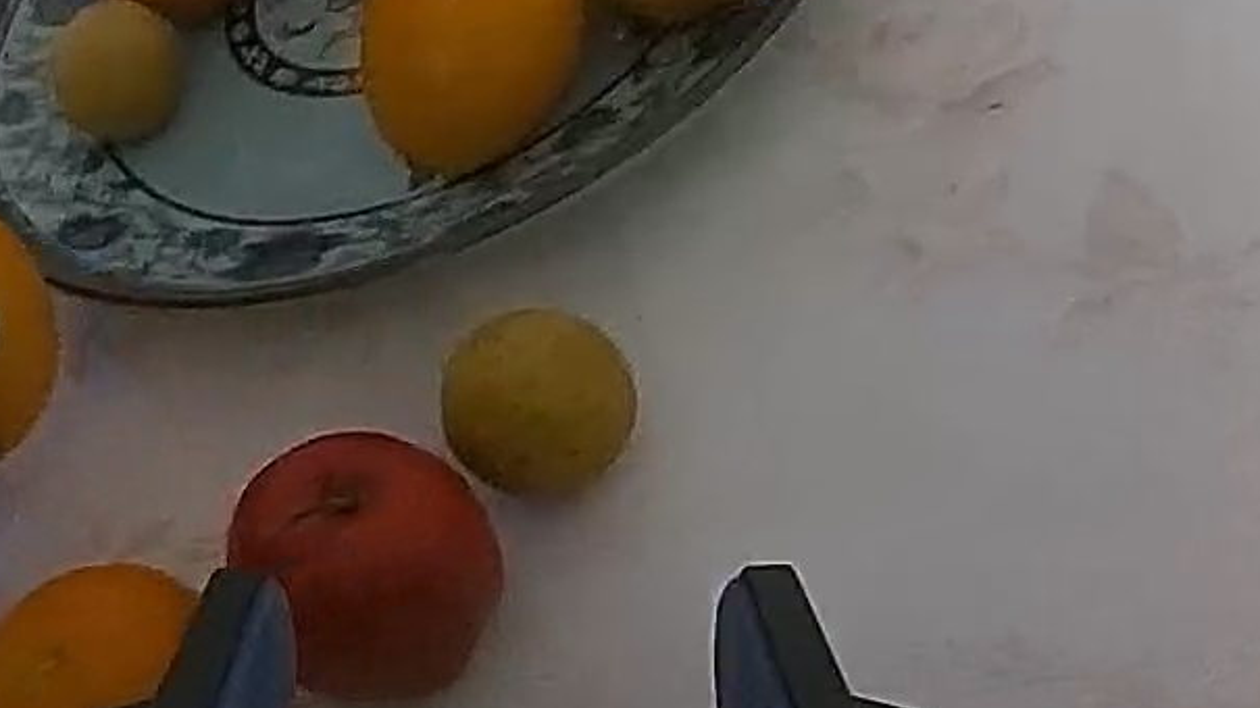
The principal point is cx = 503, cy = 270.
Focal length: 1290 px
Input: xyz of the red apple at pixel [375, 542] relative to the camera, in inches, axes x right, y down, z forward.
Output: -0.6, 1.1, 5.3
